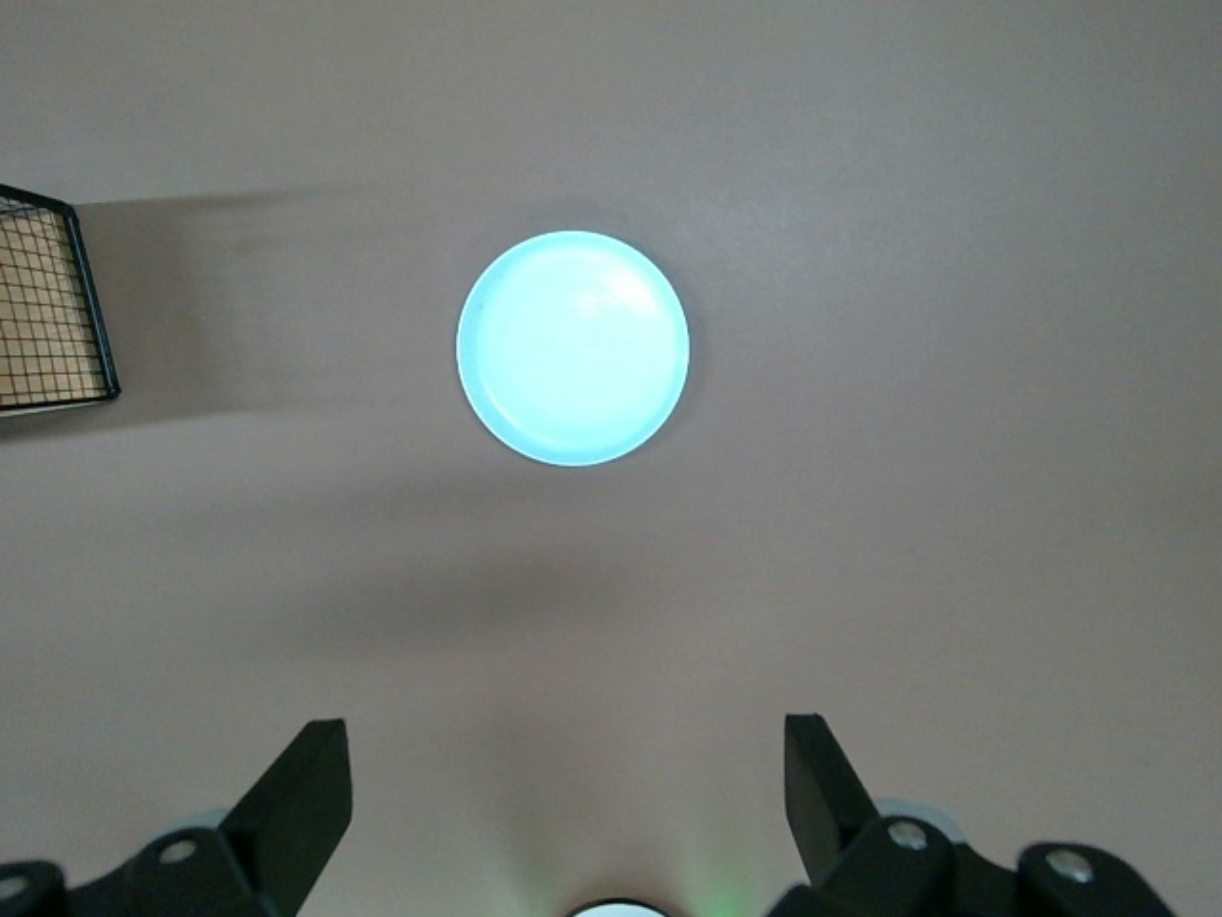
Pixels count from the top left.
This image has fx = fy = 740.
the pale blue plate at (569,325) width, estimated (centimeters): 18
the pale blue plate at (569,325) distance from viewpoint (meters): 0.60
